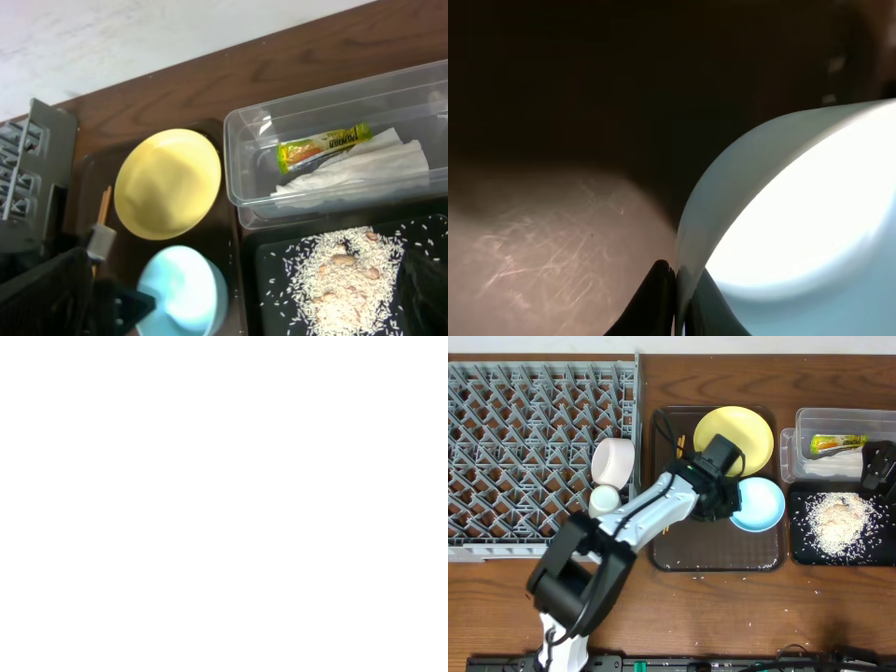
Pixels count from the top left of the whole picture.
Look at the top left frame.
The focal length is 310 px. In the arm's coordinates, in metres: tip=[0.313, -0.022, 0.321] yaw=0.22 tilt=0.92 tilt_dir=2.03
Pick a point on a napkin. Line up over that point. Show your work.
Napkin: pixel (357, 169)
Spot straight below the gripper: (322, 305)
Error right in the image: about 0.063 m
Error up in the image: about 0.163 m
Image right, in the arm's axes = (cos(yaw), sin(yaw)) = (cos(0.22), sin(0.22)) = (0.976, 0.218)
Image up, in the arm's axes = (-sin(yaw), cos(yaw)) = (-0.218, 0.976)
Move = error right * image right + error up * image up = 0.063 * (0.976, 0.218) + 0.163 * (-0.218, 0.976) = (0.026, 0.173) m
Target = tip + move = (0.313, -0.022) + (0.026, 0.173) = (0.339, 0.151) m
Length of the move = sqrt(0.026^2 + 0.173^2) = 0.175 m
Lined up to begin with (within 0.02 m)? 0.175 >= 0.02, so no
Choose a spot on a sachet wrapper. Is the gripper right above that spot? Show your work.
Sachet wrapper: pixel (326, 144)
Spot straight below the gripper: (322, 305)
Error right in the image: about 0.028 m
Error up in the image: about 0.203 m
Image right, in the arm's axes = (cos(yaw), sin(yaw)) = (cos(0.22), sin(0.22)) = (0.976, 0.218)
Image up, in the arm's axes = (-sin(yaw), cos(yaw)) = (-0.218, 0.976)
Move = error right * image right + error up * image up = 0.028 * (0.976, 0.218) + 0.203 * (-0.218, 0.976) = (-0.017, 0.204) m
Target = tip + move = (0.313, -0.022) + (-0.017, 0.204) = (0.296, 0.182) m
Length of the move = sqrt((-0.017)^2 + 0.204^2) = 0.205 m
Lined up (within 0.02 m)? 0.205 >= 0.02, so no
